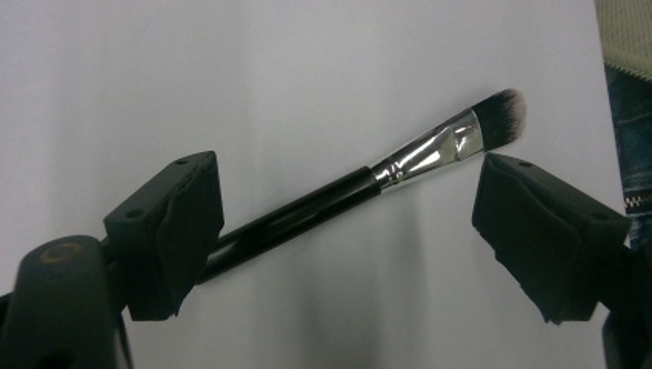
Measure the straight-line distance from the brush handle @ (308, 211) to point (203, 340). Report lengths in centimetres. They're about 5.9 centimeters apart.
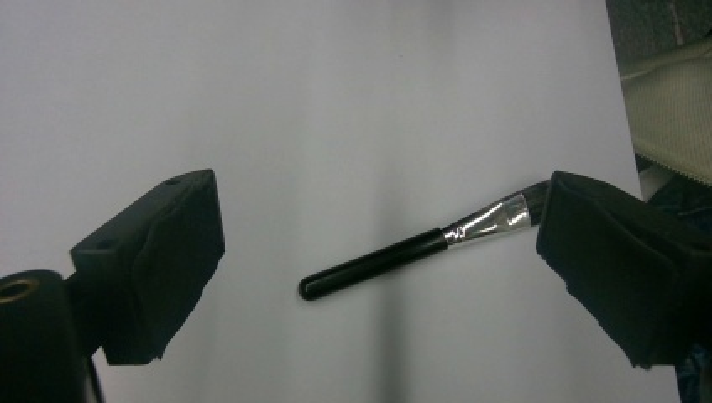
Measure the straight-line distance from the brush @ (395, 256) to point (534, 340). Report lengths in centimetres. They're about 7.6 centimeters apart.
